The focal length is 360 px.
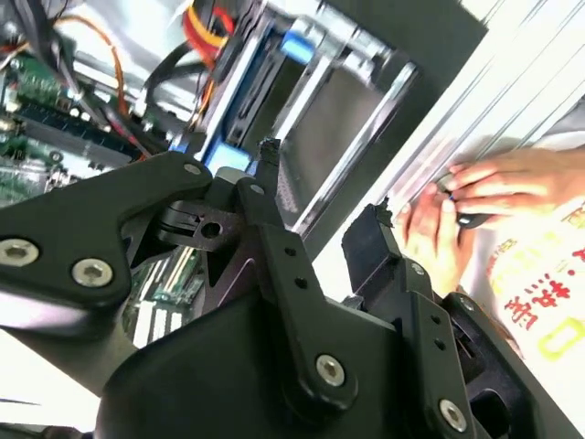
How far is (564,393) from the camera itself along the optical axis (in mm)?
480

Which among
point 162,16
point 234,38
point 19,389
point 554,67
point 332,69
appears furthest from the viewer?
point 554,67

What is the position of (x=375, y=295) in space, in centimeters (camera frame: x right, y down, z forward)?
(2.8, 2.6, 11.9)

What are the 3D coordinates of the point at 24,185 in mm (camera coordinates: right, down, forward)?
(-263, -32, 353)

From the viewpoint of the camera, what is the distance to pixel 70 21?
279 mm

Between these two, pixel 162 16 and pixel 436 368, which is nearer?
pixel 436 368

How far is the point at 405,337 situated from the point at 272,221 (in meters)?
0.04

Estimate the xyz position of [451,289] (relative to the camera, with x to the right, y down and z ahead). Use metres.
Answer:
(0.221, 0.099, 0.499)

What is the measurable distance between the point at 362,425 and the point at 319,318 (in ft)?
0.07

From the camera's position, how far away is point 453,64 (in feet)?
0.64

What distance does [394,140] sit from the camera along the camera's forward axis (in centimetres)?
21.7

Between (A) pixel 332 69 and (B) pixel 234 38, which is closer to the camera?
(B) pixel 234 38

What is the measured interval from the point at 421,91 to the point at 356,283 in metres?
0.13

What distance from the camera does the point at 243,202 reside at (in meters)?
0.10

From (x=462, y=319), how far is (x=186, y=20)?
18.6 cm

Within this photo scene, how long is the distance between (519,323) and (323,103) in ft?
1.60

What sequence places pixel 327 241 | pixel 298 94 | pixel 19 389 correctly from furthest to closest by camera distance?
pixel 327 241, pixel 298 94, pixel 19 389

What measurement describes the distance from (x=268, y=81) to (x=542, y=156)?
360 mm

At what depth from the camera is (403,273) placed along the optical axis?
0.363 feet

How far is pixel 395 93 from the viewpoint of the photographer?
0.21 meters

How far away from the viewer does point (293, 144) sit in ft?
1.22

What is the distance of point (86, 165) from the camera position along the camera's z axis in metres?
0.35

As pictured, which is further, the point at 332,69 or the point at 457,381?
the point at 332,69
